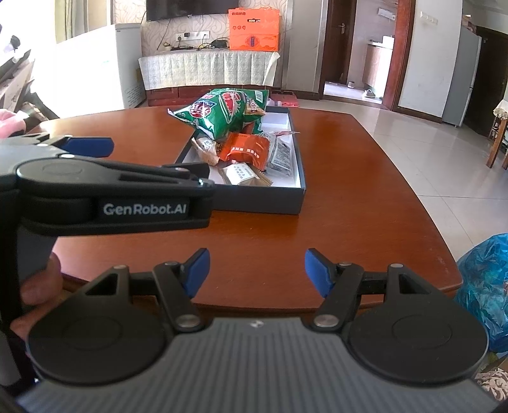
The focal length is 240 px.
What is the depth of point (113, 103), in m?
1.67
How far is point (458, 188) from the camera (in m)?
1.15
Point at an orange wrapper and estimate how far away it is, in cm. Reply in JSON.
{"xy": [251, 149], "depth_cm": 32.5}
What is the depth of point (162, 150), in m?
0.40
